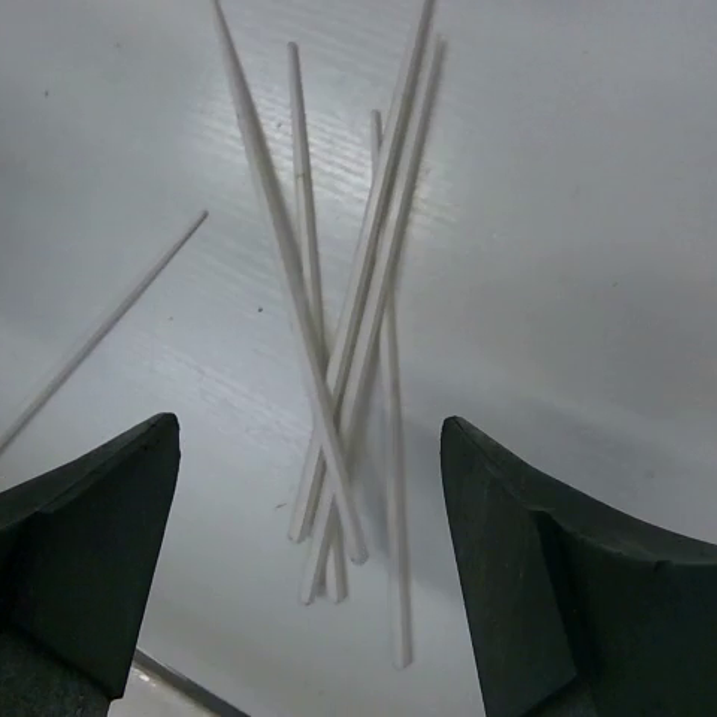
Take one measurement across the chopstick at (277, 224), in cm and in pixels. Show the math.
Actual span ≈ 22.7 cm
Opposite edges: (229, 30), (360, 561)
Span in the image = sqrt((360 - 229)^2 + (561 - 30)^2) = 547 px
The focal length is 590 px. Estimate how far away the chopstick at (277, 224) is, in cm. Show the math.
Depth = focal length * actual span / span in the image = 590 * 22.7 / 547 = 24.5 cm
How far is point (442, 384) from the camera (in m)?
0.234
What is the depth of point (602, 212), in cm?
21.0
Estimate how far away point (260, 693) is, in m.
0.281
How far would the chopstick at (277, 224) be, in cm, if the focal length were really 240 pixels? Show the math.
Depth = focal length * actual span / span in the image = 240 * 22.7 / 547 = 10.0 cm
